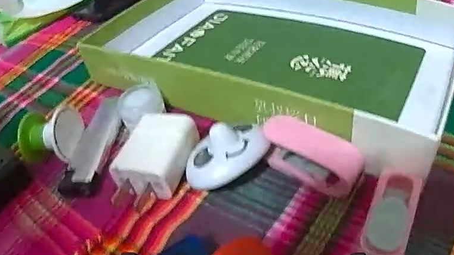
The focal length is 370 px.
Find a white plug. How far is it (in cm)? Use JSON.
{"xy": [151, 160], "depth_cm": 16.7}
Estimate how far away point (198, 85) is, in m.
0.19
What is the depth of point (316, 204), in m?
0.16
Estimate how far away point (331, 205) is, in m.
0.16
